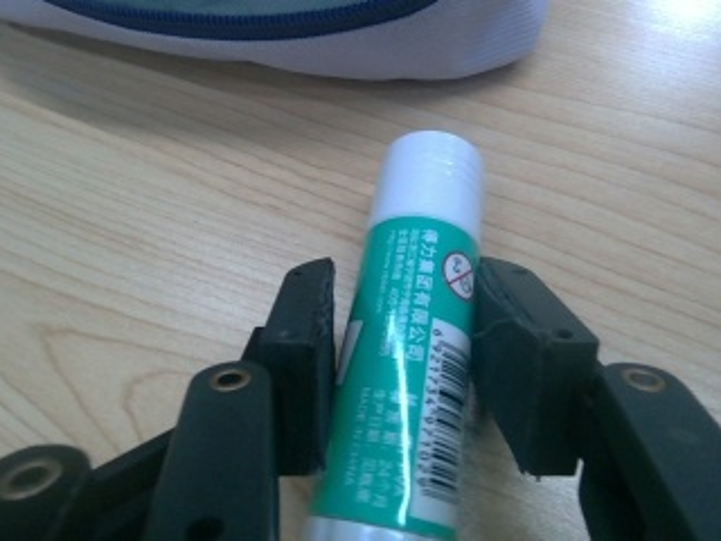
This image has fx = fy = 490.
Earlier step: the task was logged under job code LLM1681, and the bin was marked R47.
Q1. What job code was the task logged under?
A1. The task was logged under job code LLM1681.

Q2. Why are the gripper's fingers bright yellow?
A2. The gripper's fingers aren't yellow; they're black.

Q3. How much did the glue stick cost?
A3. I can't tell what the glue stick cost from this photo.

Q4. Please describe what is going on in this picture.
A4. A black two-fingered gripper is positioned around a green tube with a white cap, which has a barcode and Chinese text on its label. The tube is over a light wood-grain surface. At the top of the view is part of a pale fabric item with a dark blue zipper.

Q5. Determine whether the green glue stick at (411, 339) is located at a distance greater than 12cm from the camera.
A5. nope

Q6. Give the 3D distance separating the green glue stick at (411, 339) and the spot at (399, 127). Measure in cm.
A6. Roughly 9.0cm in a straight line.

